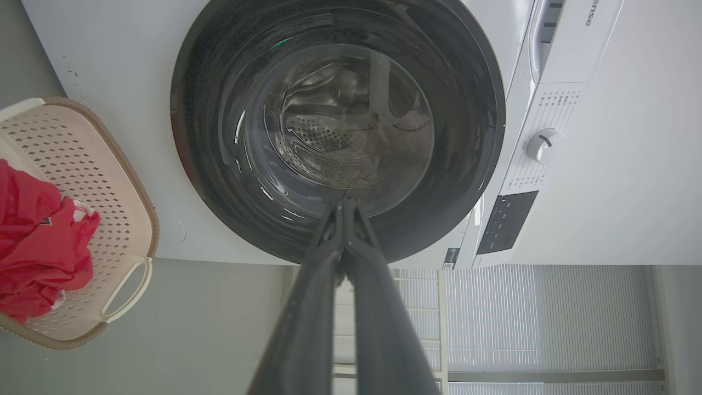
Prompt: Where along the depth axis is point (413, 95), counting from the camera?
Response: 41.3 centimeters

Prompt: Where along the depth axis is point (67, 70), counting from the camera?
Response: 39.9 centimeters

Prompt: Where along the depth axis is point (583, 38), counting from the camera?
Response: 35.3 centimeters

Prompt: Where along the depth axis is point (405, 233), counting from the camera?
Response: 49.5 centimeters

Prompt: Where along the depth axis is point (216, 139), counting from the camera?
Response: 42.2 centimeters

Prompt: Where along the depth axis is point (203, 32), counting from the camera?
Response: 33.5 centimeters

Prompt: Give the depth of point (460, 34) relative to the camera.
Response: 32.8 centimeters

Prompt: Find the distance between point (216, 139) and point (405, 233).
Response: 35.8 centimeters

